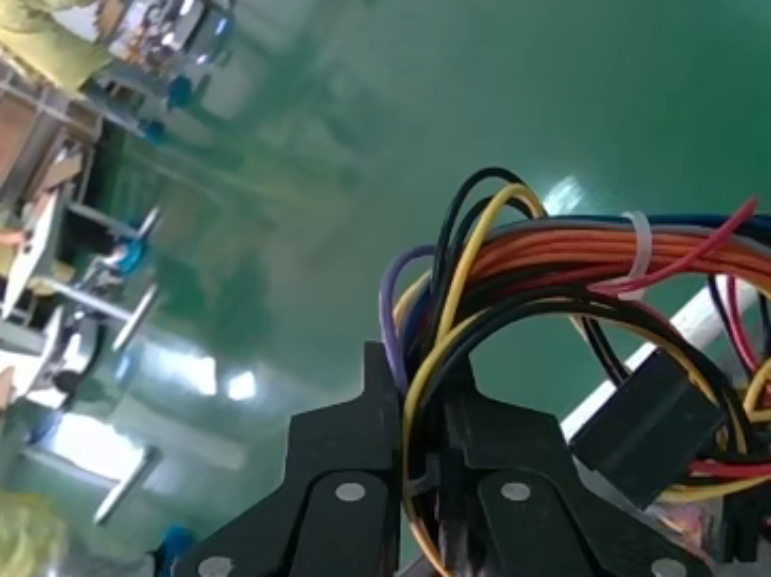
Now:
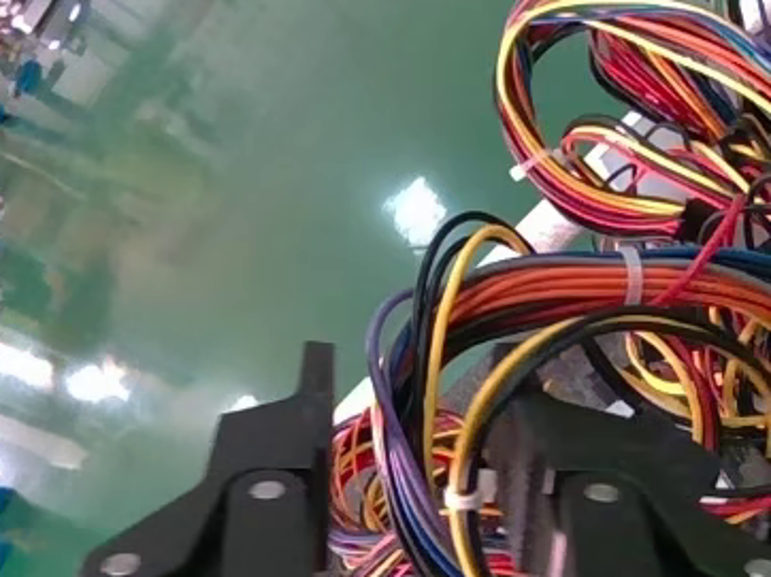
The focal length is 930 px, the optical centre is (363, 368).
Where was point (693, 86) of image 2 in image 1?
out of view
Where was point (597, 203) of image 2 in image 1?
out of view
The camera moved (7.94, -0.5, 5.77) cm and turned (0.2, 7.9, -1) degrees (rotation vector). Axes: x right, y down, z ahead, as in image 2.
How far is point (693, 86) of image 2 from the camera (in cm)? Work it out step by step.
Same point in image 1: out of view, so can't triangulate
Depth ≈ 28.9 cm
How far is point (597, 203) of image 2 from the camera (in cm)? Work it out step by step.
Same point in image 1: out of view, so can't triangulate
Depth ≈ 29.5 cm
